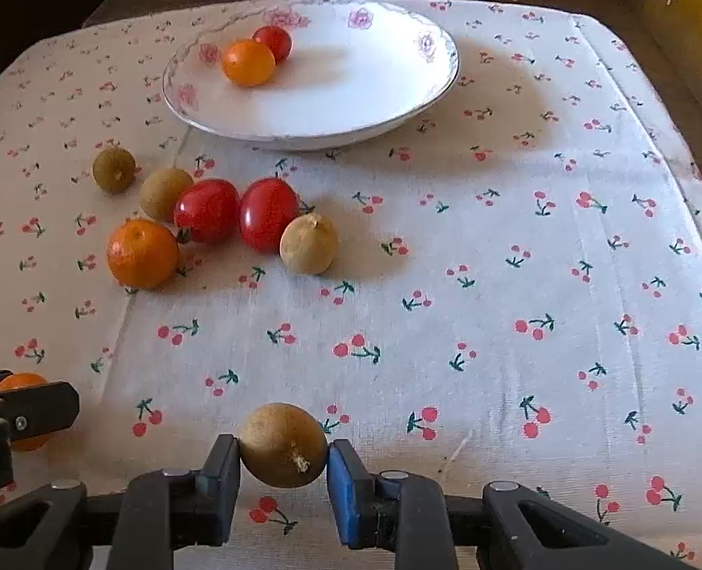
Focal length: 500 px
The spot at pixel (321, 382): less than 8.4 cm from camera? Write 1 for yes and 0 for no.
0
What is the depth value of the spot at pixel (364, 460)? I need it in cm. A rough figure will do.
18 cm.
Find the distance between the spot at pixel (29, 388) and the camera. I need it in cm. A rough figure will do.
15 cm.
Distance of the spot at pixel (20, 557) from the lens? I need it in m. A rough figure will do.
0.05 m.
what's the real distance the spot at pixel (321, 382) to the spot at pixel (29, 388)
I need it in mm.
115 mm.
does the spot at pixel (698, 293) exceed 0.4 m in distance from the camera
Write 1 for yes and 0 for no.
0
